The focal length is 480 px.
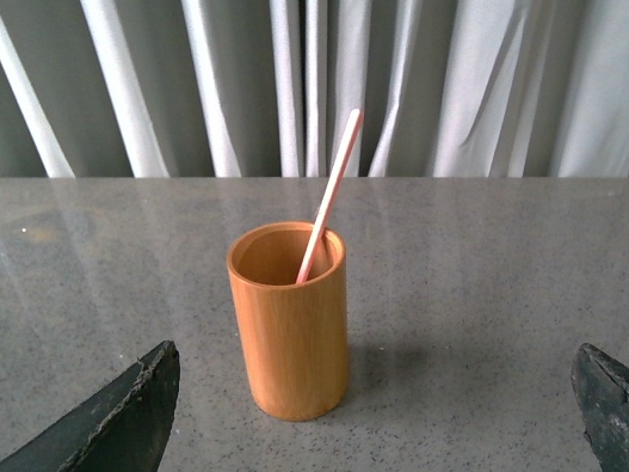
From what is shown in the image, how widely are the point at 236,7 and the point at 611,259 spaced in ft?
1.803

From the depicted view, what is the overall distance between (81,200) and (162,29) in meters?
0.261

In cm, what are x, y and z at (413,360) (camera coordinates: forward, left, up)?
(40.5, -8.6, -10.8)

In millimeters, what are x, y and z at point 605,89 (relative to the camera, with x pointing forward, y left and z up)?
(606, -382, 193)

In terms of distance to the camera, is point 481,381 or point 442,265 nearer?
point 481,381

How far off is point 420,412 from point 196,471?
169mm

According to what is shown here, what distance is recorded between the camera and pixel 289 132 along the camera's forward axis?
26.97 inches

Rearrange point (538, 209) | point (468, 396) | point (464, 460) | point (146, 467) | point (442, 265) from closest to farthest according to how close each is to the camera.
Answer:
point (146, 467)
point (464, 460)
point (468, 396)
point (442, 265)
point (538, 209)

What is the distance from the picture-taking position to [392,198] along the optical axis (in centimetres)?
65.2

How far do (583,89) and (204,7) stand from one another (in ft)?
1.650

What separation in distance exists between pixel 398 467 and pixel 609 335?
9.55 inches

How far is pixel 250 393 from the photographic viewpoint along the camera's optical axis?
1.255 feet

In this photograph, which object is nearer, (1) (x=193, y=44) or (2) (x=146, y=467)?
(2) (x=146, y=467)

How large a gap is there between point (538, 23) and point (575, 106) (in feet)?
0.447

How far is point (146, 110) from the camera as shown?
675 mm

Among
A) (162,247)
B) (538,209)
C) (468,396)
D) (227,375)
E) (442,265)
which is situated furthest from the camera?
(538,209)

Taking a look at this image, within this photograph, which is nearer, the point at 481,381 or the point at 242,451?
the point at 242,451

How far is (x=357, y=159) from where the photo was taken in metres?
0.698

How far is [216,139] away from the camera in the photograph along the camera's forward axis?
2.297 feet

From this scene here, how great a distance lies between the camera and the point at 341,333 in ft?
1.120

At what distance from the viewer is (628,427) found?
0.079 meters

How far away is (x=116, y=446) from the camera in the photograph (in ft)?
0.248

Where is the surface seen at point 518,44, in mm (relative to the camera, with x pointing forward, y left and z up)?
(571, -249, 233)
